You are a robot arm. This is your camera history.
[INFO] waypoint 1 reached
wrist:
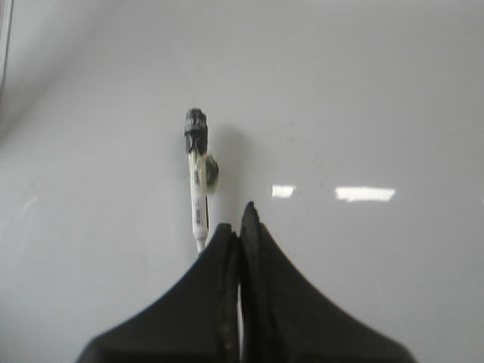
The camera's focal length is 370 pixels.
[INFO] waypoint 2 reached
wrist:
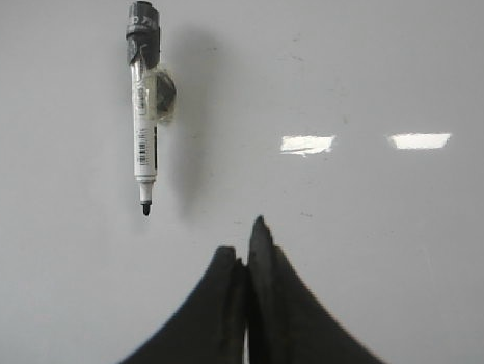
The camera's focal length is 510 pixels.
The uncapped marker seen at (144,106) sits 31.0 cm from the camera.
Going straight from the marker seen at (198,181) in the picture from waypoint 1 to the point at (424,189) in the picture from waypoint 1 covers 21.5 cm.
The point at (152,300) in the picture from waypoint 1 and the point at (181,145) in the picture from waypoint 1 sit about 14.7 cm from each other.
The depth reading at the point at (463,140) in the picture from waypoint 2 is 33.9 cm.
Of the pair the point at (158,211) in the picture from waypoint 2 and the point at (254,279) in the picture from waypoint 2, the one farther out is the point at (158,211) in the picture from waypoint 2.
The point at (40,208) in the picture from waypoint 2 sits 34.2 cm from the camera.
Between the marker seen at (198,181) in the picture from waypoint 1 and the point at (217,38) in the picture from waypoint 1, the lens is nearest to the marker seen at (198,181) in the picture from waypoint 1.
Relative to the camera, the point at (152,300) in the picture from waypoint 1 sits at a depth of 34.4 cm.
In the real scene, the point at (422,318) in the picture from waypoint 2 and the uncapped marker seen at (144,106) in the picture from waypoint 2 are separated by 22.6 cm, point to point.
